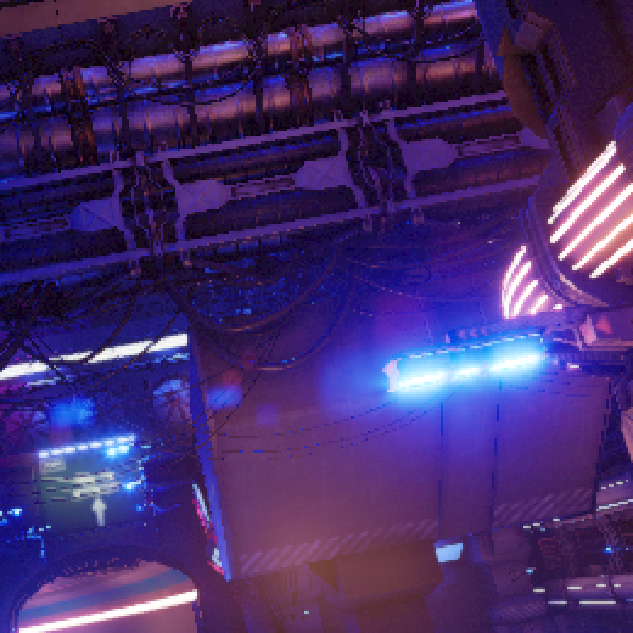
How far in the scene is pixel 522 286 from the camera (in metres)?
7.92

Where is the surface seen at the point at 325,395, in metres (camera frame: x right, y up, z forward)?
(0.08, -2.02, 19.42)

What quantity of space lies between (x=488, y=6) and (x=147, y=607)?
69.2 meters

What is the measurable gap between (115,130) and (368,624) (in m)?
14.4

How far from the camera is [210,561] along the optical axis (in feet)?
141

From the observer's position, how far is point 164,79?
17154mm

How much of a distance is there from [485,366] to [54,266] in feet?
44.7

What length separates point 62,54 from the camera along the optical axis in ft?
54.8

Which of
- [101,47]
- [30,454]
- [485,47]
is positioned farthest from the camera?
[30,454]

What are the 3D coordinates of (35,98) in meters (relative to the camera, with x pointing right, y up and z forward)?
(-6.10, 4.65, 16.49)

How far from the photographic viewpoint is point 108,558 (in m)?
49.2

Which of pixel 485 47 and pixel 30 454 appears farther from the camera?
pixel 30 454

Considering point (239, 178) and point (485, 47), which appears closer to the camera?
point (239, 178)

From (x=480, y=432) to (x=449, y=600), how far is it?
33471 mm

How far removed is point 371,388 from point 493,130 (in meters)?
6.42

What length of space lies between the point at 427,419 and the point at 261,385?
14.0ft

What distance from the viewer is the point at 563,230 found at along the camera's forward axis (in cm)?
697

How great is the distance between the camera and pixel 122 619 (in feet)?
232

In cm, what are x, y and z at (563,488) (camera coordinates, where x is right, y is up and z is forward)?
(641, -477, 2238)

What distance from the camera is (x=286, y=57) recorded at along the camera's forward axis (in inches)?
700

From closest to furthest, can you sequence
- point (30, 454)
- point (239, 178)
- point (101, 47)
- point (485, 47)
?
1. point (101, 47)
2. point (239, 178)
3. point (485, 47)
4. point (30, 454)

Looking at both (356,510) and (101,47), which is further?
(356,510)

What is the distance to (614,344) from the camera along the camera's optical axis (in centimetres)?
419
